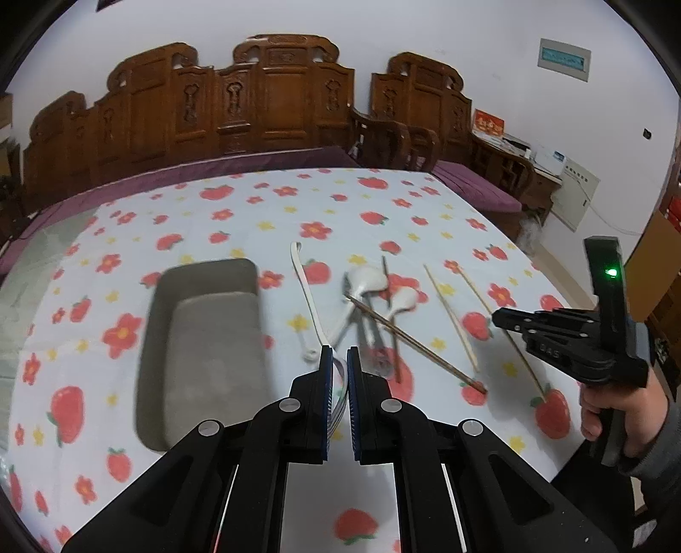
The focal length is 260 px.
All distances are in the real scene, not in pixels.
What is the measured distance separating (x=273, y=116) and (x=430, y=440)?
1.352 m

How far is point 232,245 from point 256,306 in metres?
0.142

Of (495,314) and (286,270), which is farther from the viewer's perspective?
(286,270)

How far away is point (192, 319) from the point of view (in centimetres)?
27.6

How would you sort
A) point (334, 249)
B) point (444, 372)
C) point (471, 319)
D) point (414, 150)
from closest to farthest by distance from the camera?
point (444, 372) < point (471, 319) < point (334, 249) < point (414, 150)

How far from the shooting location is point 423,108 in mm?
1193

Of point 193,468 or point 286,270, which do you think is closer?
point 193,468

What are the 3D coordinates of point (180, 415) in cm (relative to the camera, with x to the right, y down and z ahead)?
(-15.4, 12.2, 19.7)

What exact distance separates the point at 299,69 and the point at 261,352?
4.352ft

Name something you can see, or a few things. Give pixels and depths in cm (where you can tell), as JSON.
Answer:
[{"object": "white whisk", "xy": [304, 280]}, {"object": "bench", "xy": [181, 169], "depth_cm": 91.7}]

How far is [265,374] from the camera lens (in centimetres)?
24.6

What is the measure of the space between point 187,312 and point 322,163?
0.927 meters

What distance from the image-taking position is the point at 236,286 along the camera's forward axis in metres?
0.308

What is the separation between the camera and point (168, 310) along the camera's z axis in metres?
0.265

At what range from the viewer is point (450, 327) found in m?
0.318

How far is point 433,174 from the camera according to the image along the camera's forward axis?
101.4 cm

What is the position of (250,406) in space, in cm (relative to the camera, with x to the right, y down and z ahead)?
(-8.5, 11.0, 21.9)

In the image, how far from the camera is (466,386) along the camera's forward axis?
25.7 cm
